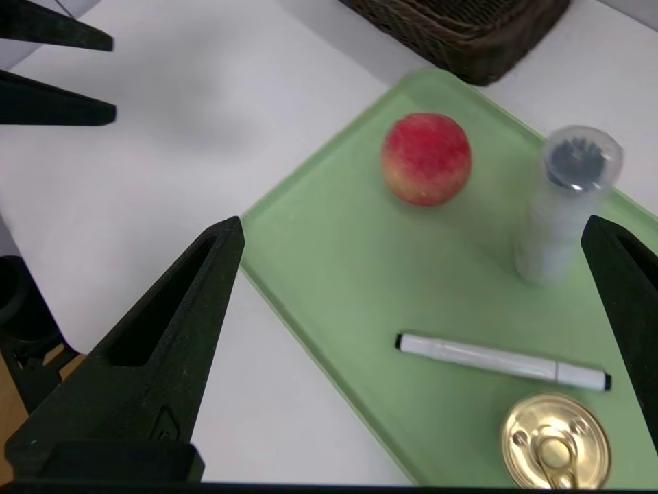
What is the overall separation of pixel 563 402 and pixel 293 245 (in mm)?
248

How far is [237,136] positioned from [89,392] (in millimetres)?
430

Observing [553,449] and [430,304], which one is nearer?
[553,449]

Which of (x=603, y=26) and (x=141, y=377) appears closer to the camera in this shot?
(x=141, y=377)

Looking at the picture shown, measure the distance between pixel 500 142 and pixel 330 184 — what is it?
0.161 m

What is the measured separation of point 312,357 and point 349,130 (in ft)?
0.716

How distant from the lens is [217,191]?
17.91 inches

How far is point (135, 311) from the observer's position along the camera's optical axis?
0.288ft

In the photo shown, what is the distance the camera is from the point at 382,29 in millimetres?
469

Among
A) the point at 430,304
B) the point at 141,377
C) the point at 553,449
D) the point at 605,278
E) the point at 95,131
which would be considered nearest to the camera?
the point at 141,377

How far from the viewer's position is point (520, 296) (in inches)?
13.17

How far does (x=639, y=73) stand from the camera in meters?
0.379

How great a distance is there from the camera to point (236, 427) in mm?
362

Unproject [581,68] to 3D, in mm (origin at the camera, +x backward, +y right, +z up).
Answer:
(-396, 238, 169)

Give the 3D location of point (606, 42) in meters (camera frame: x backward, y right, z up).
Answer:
(-0.400, 0.265, 0.196)

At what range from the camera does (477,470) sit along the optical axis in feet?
0.984

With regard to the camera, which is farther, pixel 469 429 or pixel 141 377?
pixel 469 429

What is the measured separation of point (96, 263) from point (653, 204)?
50.8 centimetres

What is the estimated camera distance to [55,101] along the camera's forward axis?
0.801ft

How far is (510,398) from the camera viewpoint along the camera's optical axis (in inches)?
12.23

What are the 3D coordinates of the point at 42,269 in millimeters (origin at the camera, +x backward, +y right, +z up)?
(-477, -288, -23)

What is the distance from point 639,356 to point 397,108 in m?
0.381

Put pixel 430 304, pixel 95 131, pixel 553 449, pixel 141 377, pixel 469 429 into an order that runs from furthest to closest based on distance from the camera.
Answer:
pixel 95 131 → pixel 430 304 → pixel 469 429 → pixel 553 449 → pixel 141 377
